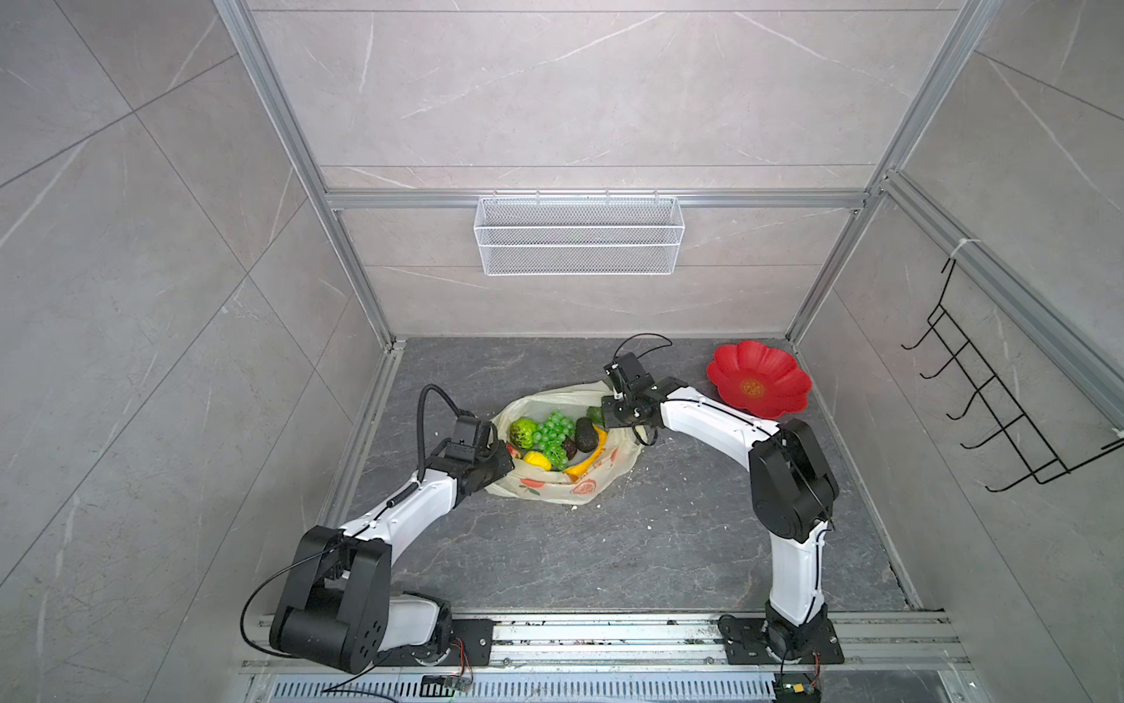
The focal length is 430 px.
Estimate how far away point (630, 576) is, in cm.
82.5
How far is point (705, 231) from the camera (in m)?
1.010
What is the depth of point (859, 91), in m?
0.796
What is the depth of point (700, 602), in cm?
79.7
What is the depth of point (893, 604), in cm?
79.6
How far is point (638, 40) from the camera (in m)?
0.728
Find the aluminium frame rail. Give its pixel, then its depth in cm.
(237, 14), 68.4 cm
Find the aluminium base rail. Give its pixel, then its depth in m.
(478, 659), 0.729 m
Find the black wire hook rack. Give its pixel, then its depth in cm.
(1045, 464), 58.9 cm
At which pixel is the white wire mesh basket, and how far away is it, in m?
(507, 243), 0.955 m
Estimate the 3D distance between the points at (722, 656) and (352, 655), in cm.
61.7
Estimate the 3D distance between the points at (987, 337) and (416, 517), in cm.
93.1
